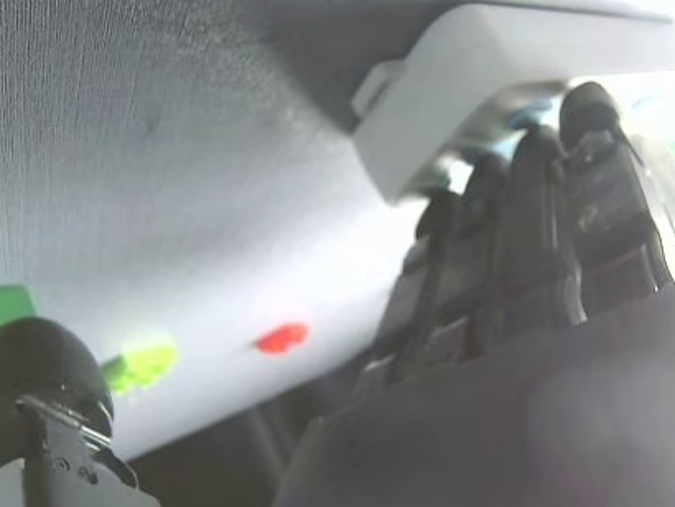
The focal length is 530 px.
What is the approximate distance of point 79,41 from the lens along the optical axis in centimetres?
11.5

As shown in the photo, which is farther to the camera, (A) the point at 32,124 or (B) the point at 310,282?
(B) the point at 310,282

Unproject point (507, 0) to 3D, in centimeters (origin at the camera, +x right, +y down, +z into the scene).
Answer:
(5.8, -8.6, 17.6)

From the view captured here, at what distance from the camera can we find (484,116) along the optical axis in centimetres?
15.5

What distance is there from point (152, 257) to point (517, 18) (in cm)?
16.1

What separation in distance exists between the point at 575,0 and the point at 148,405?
17.42 inches

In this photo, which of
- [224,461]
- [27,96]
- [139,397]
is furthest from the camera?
[224,461]

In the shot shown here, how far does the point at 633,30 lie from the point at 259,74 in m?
0.15

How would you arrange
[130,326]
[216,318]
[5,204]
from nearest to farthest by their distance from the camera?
[5,204] → [130,326] → [216,318]

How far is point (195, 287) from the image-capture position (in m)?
0.28

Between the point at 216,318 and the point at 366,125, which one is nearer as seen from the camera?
the point at 366,125

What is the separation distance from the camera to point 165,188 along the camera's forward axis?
0.18m

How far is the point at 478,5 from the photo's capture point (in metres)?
0.16

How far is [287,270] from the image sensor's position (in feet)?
1.07

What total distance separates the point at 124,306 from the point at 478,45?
190 mm

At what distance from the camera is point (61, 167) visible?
5.82 inches

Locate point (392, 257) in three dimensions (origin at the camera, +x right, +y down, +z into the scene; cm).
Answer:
(4.5, 0.3, 43.5)

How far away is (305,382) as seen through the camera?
3.096ft

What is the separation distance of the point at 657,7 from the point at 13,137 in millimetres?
263

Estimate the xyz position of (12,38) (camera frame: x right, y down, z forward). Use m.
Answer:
(-0.060, -0.040, 0.108)

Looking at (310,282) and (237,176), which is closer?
(237,176)

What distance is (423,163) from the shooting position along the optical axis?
0.546 feet

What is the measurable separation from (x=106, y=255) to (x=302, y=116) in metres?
0.09
